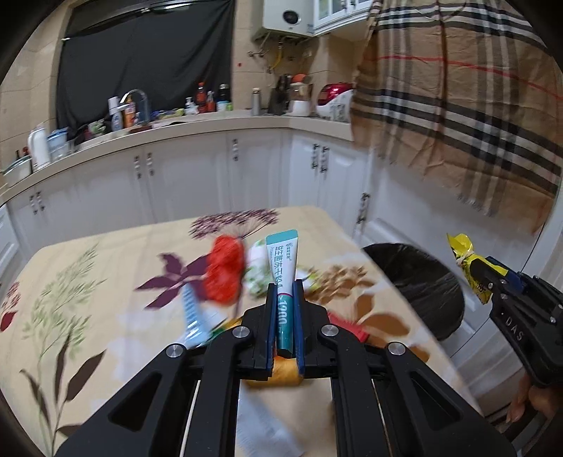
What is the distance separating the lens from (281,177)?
1.224 m

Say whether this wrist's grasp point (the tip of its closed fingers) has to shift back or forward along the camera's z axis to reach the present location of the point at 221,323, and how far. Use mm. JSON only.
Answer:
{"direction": "forward", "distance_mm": 83}

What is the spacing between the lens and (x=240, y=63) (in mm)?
1185

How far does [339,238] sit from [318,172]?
66.6 cm

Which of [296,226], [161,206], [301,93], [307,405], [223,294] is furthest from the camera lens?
[301,93]

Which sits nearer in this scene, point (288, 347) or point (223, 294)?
point (288, 347)

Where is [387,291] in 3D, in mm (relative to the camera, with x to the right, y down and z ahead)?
(135, 73, 256)

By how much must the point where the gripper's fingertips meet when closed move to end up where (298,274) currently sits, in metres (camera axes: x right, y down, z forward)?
(0.018, 0.012, 0.128)

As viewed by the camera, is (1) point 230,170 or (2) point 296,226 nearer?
(2) point 296,226

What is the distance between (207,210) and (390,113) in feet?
3.292

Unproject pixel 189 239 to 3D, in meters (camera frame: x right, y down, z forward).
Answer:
(-0.165, 0.006, 0.348)

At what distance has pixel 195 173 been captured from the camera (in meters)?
0.999

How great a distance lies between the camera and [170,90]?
1126 millimetres

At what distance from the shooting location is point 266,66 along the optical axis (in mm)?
1246

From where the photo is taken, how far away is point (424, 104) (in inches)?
14.14

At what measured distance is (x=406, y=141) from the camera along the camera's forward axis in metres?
0.448

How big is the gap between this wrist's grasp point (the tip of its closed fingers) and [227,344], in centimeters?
6.4

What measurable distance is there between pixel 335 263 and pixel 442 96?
444 mm

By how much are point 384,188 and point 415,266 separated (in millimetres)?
283

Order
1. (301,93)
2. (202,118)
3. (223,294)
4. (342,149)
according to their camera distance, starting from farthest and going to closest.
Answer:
(202,118) → (301,93) → (342,149) → (223,294)

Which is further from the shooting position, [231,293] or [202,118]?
[202,118]

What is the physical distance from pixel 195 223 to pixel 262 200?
2.896ft

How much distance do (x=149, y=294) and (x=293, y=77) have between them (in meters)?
1.685

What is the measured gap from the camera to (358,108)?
0.527 m

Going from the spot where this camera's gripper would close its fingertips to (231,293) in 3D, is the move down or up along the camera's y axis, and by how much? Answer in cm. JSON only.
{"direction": "down", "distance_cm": 3.1}

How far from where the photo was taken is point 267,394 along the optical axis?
0.498ft

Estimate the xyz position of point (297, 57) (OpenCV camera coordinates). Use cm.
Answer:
(9.7, -139.4, 125.4)
